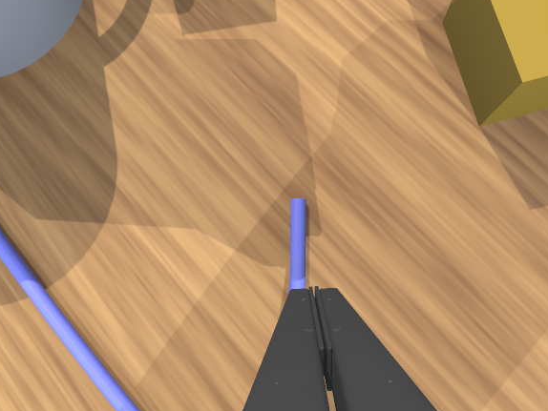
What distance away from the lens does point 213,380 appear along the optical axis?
5.85 inches

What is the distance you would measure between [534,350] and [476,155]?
69mm

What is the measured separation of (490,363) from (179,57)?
0.542 ft

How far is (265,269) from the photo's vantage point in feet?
0.501

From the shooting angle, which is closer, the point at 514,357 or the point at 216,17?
the point at 514,357

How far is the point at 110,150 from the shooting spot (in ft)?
0.558

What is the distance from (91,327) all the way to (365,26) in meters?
0.160

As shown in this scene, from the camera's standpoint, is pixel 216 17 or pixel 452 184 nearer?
pixel 452 184

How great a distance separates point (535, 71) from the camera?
0.116 metres

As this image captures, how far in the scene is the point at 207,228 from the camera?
0.520ft

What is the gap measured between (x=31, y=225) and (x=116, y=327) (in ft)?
0.186

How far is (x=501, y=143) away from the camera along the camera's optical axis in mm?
149

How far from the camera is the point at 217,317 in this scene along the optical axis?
0.499 ft

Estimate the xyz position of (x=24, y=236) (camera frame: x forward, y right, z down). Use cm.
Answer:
(16.9, -10.2, 1.3)

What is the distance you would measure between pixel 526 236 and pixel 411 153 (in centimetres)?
4.9

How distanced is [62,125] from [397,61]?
14.1 centimetres

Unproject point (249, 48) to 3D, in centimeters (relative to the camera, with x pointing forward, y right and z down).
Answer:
(16.9, -1.0, -6.5)

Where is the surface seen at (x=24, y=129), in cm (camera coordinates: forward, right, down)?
(17.7, -10.8, -3.3)

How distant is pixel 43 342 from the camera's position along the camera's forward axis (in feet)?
0.524

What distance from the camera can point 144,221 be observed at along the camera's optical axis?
16.2 centimetres
